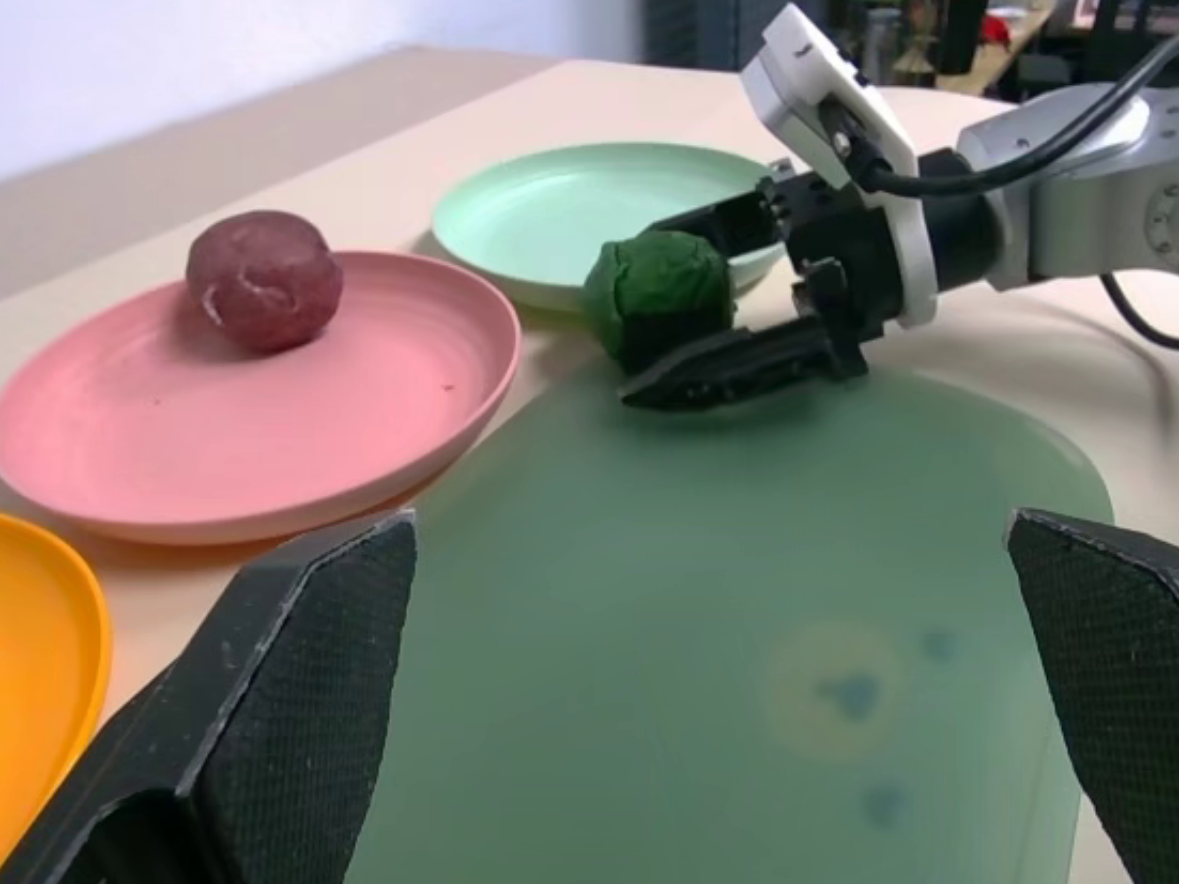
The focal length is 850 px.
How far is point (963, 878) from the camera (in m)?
0.18
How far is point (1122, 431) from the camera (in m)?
0.31
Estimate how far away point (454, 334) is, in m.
0.37
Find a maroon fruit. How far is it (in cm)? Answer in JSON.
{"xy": [262, 275], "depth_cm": 34.8}
